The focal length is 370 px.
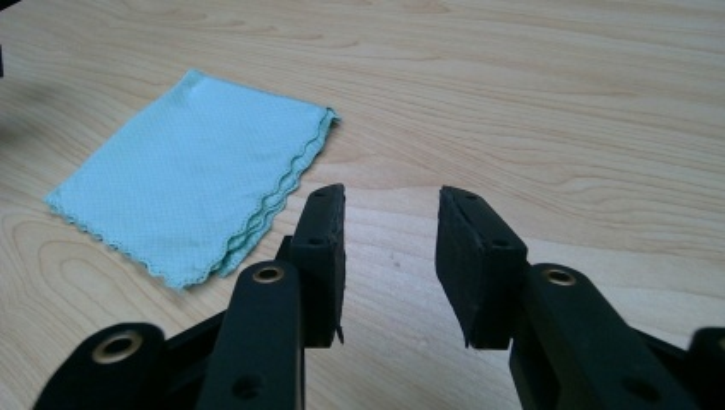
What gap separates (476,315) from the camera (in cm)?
7.3

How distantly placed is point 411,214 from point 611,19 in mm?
207

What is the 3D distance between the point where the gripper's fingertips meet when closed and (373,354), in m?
0.056

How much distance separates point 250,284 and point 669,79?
251 mm

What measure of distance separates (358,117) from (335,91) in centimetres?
3.2

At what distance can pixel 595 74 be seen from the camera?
0.711 ft

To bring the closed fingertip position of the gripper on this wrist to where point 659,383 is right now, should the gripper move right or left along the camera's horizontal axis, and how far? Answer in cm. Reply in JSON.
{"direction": "right", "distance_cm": 2.9}

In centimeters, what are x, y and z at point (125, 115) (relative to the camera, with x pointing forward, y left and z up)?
(26.3, 16.8, 6.4)

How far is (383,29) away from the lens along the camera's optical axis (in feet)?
0.923

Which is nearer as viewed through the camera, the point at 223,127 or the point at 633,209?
the point at 633,209

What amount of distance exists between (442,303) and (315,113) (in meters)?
0.135

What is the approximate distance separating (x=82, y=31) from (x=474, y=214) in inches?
17.67

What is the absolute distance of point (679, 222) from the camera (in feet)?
0.500

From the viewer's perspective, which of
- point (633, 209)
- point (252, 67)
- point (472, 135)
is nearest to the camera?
point (633, 209)

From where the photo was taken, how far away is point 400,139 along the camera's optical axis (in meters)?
0.207

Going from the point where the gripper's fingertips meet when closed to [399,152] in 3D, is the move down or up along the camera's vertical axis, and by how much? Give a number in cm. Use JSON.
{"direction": "up", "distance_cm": 3.4}

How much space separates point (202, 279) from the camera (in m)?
0.164

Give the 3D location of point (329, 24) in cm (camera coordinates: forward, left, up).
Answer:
(29.9, 2.6, 14.5)

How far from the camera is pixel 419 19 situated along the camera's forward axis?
284 millimetres

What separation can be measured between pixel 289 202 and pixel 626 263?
5.92 inches

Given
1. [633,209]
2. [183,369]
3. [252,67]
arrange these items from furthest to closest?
[252,67] > [633,209] > [183,369]

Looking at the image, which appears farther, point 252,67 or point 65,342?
point 252,67

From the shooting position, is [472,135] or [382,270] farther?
[472,135]

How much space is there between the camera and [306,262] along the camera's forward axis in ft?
0.236

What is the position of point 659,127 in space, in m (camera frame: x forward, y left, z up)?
(0.185, -0.150, 0.039)

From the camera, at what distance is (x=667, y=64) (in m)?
0.213

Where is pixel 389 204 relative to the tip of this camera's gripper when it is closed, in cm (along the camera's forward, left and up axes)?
(6.8, -0.4, 0.7)
